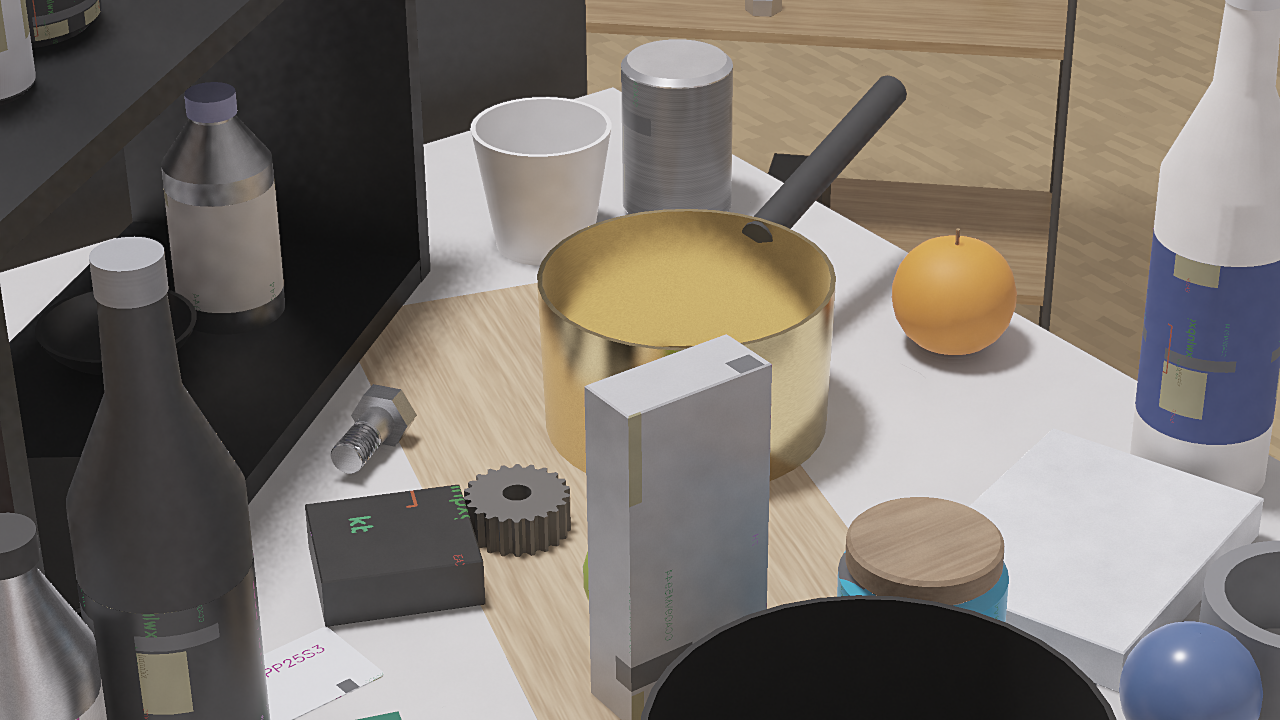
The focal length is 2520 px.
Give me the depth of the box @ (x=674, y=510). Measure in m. ~1.18 metres
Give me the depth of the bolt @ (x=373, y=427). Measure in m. ~1.43 metres
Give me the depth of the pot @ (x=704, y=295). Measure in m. ~1.53 metres
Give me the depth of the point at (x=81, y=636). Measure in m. ~1.05 metres
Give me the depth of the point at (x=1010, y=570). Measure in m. ~1.30 metres
